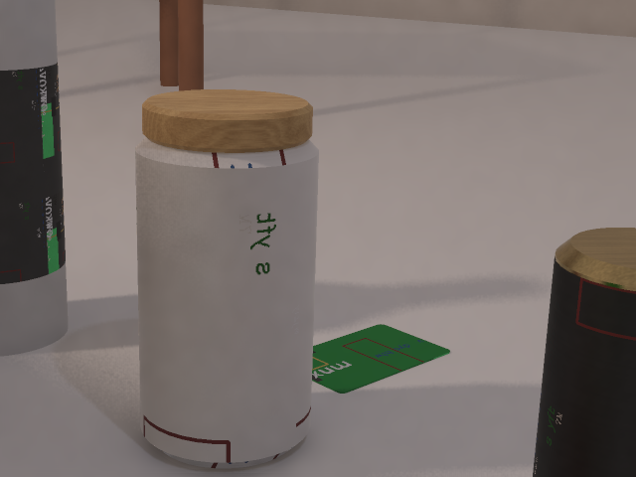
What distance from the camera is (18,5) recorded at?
19.70 inches

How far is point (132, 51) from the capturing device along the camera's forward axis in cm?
195.8

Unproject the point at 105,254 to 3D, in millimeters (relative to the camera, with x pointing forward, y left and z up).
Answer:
(717, 149, -11)

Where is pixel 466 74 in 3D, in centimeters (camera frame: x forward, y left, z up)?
(177.4, -25.7, 28.5)

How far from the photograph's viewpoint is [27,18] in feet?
1.659

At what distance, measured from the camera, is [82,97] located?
1.390m

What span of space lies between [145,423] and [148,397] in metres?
0.015

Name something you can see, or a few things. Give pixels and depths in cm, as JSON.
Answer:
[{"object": "card", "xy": [369, 357], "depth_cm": 55.3}]

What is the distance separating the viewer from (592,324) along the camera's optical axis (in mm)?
283

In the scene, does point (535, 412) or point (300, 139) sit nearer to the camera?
point (300, 139)

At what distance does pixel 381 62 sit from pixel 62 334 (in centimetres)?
141.7

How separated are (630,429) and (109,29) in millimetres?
2241

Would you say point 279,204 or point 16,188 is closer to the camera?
point 279,204

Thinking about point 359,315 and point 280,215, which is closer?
point 280,215

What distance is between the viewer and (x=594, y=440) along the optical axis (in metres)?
0.290

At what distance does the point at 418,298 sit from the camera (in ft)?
2.131

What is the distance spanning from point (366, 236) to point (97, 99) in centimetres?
70.6

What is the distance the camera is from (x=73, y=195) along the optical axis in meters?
0.876
